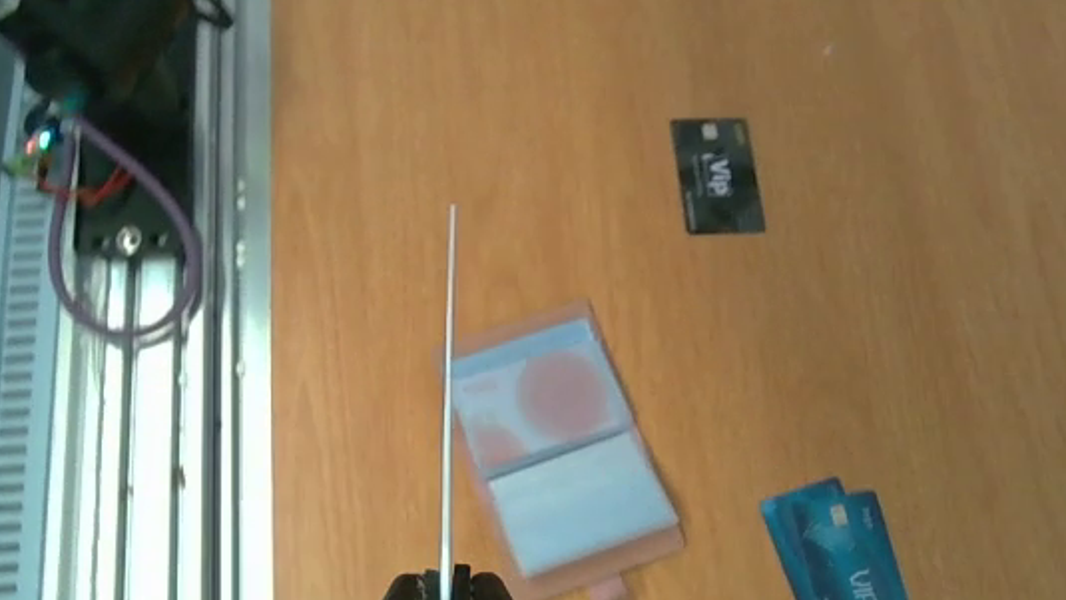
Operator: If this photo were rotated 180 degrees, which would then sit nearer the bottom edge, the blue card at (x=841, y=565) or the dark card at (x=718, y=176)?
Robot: The dark card.
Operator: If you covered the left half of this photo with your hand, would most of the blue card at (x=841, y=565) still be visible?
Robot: Yes.
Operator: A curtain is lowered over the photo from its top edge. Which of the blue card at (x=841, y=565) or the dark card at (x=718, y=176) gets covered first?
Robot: The dark card.
